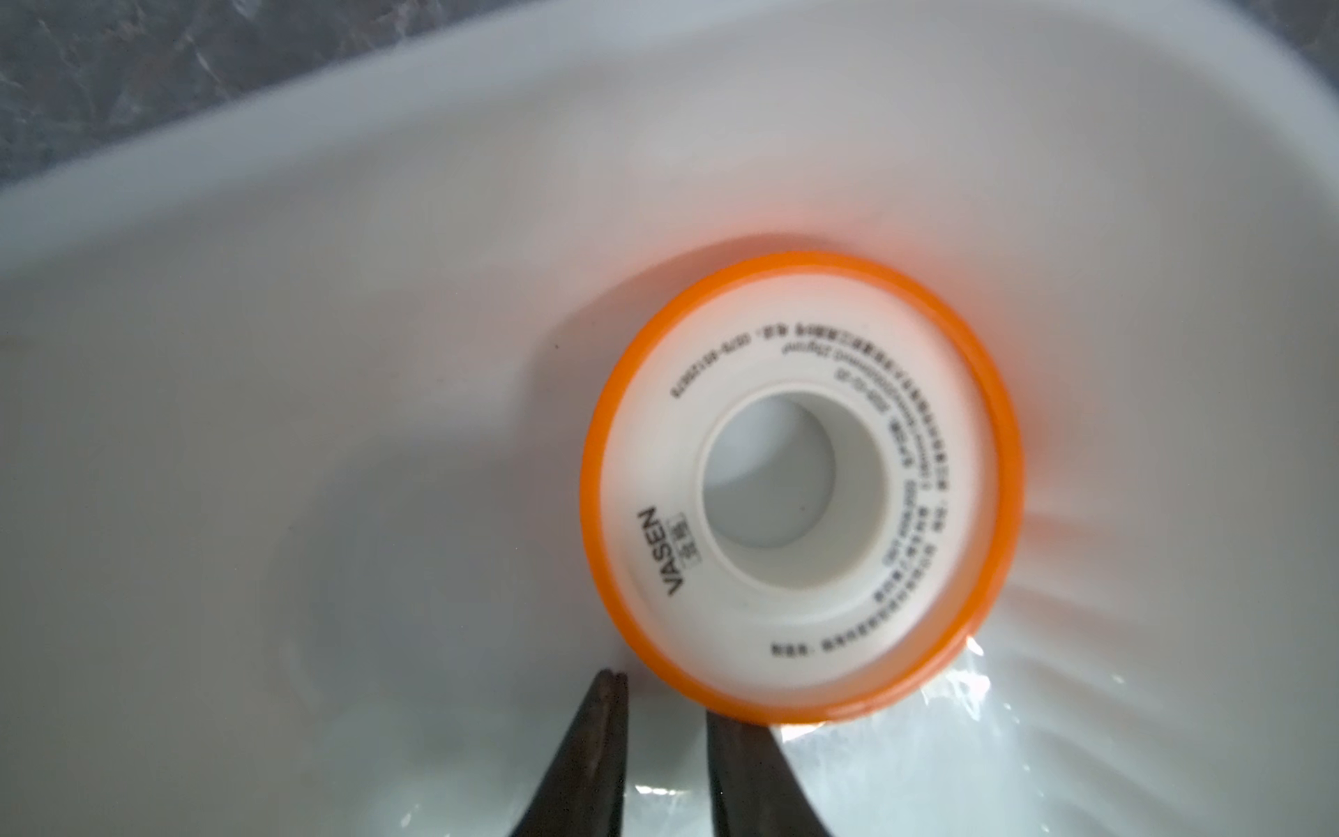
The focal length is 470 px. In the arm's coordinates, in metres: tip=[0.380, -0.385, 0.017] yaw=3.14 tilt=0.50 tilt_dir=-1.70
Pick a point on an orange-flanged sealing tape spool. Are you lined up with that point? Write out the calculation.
Orange-flanged sealing tape spool: at (921, 566)
Spot straight below the gripper: (664, 674)
Offset right in the image: about 0.042 m
Offset up in the image: about 0.027 m
Image right, in the arm's axes = (cos(yaw), sin(yaw)) = (cos(3.14), sin(3.14)) = (-1.000, 0.002)
Image up, in the arm's axes = (-sin(yaw), cos(yaw)) = (-0.002, -1.000)
Move = offset right * image right + offset up * image up = 0.042 * (-1.000, 0.002) + 0.027 * (-0.002, -1.000) = (-0.042, -0.027) m
Goal = tip + move = (0.380, -0.385) + (-0.042, -0.027) = (0.338, -0.412) m
Length of the move = sqrt((-0.042)^2 + (-0.027)^2) = 0.050 m
Lined up (within 0.02 m)? 0.050 >= 0.02, so no
